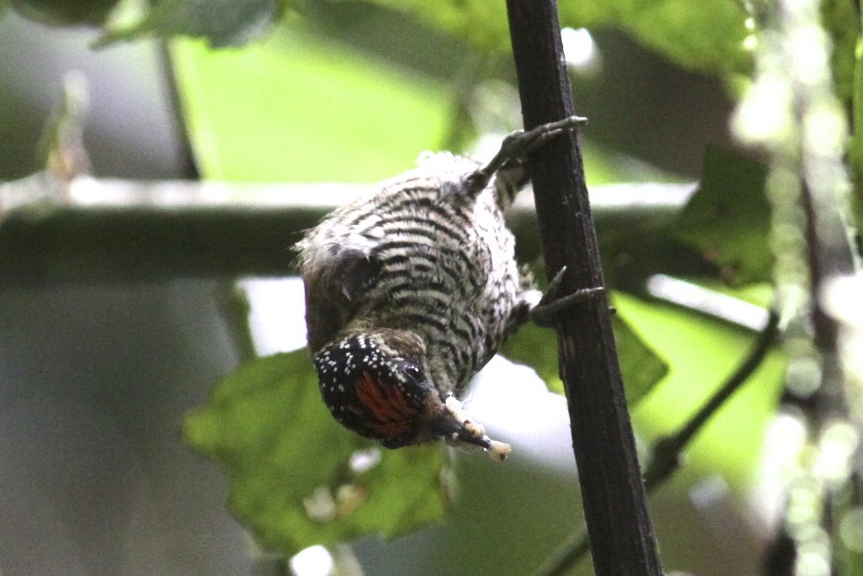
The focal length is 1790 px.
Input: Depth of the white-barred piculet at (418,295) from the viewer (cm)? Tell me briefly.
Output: 32.8 cm from the camera.
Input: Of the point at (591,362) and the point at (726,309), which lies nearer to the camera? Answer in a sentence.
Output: Pretty sure it's the point at (591,362).
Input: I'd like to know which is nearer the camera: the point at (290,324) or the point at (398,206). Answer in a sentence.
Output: The closer one is the point at (398,206).
